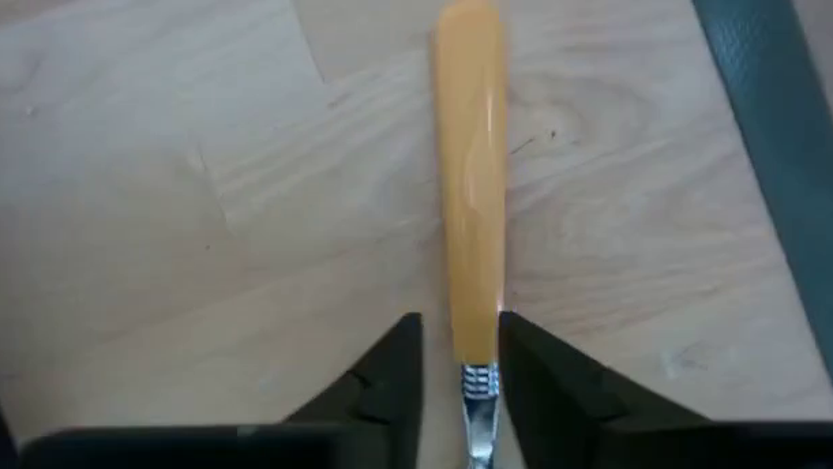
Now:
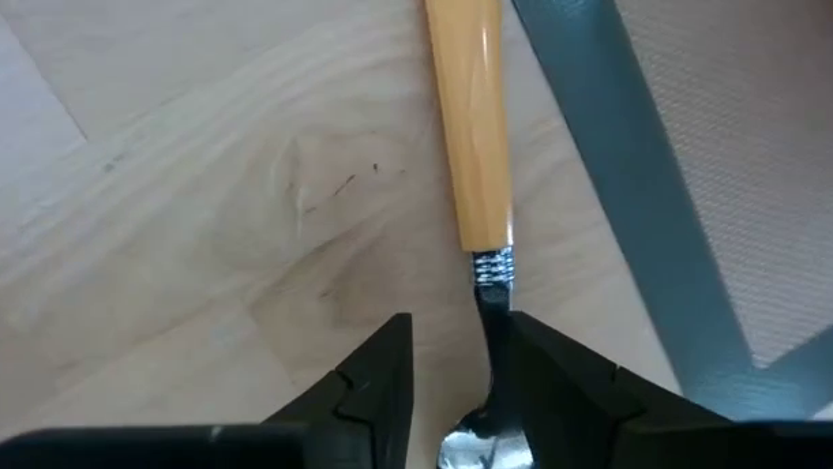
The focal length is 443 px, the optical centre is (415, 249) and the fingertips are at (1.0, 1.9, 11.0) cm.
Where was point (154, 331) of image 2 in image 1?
[336, 251]
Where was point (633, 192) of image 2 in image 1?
[806, 195]
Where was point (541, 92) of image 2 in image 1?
[713, 87]
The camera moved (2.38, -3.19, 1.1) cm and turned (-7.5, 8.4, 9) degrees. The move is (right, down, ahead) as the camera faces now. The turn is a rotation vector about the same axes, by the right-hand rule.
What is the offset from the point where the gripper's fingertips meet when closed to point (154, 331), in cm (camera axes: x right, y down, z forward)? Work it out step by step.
Match in image 1: (336, 251)
Lens distortion: small
Without the rotation = (336, 251) rotated by (7.5, -8.4, -9) degrees = (263, 210)
Shift in y = 210 - 331 = -121 px
Pixels from centre = 210 - 249 = -39 px
Depth = (focal length * move down - pixels from centre * move ahead) / shift = (443 * (-3.19) - (-39) * 1.1) / (-121) = (-1413.17 - (-42.9)) / (-121) = -1370.27 / (-121) = 11.3 cm
Right of the camera = (x - centre x) * depth / focal length = (154 - 415) * 11.3 / 443 = -6.7 cm
Down from the camera = (y - centre y) * depth / focal length = (331 - 249) * 11.3 / 443 = 2.1 cm
From the fingertips = (right, down, depth) - fingertips = (-6.7, 2.1, 11.3) - (1.0, 1.9, 11.0) = (-7.7, 0.2, 0.3) cm
If I closed now, would that point be between the fingertips? no
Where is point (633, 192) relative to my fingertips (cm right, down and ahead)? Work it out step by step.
Match in image 1: (806, 195)
Lens distortion: small
Without the rotation = (806, 195) rotated by (7.5, -8.4, -9) degrees = (697, 92)
Shift in y = 92 - 192 = -100 px
Pixels from centre = 92 - 249 = -157 px
Depth = (focal length * move down - pixels from centre * move ahead) / shift = (443 * (-3.19) - (-157) * 1.1) / (-100) = (-1413.17 - (-172.7)) / (-100) = -1240.47 / (-100) = 12.4 cm
Right of the camera = (x - centre x) * depth / focal length = (633 - 415) * 12.4 / 443 = 6.1 cm
Down from the camera = (y - centre y) * depth / focal length = (192 - 249) * 12.4 / 443 = -1.6 cm
From the fingertips = (right, down, depth) - fingertips = (6.1, -1.6, 12.4) - (1.0, 1.9, 11.0) = (5.1, -3.5, 1.4) cm
If I closed now, would that point be between the fingertips? no
